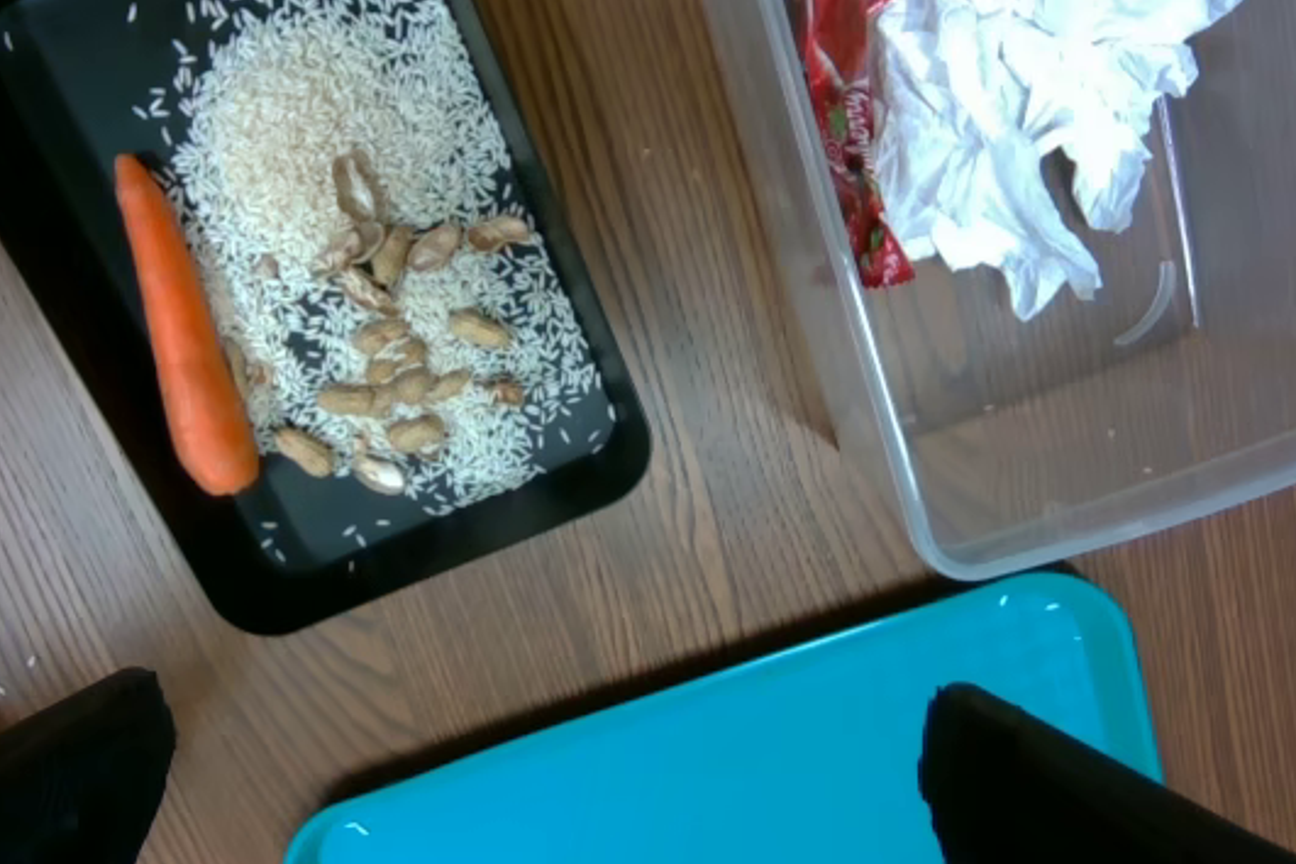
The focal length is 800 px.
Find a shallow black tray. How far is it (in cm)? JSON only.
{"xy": [35, 154], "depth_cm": 30.0}
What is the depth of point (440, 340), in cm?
32.4
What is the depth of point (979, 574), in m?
0.253
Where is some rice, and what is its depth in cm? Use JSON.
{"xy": [338, 76], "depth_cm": 29.7}
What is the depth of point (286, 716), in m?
0.371
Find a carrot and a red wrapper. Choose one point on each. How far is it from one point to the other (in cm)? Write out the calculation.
Carrot: pixel (208, 428), depth ≈ 30.9 cm
Red wrapper: pixel (848, 74), depth ≈ 27.2 cm
Offset in the image plane ≈ 26.6 cm
Depth offset = 30.9 - 27.2 = 3.7 cm
Distance = sqrt(offset in the image plane^2 + depth offset^2) = sqrt(26.6^2 + 3.7^2) = 26.9 cm
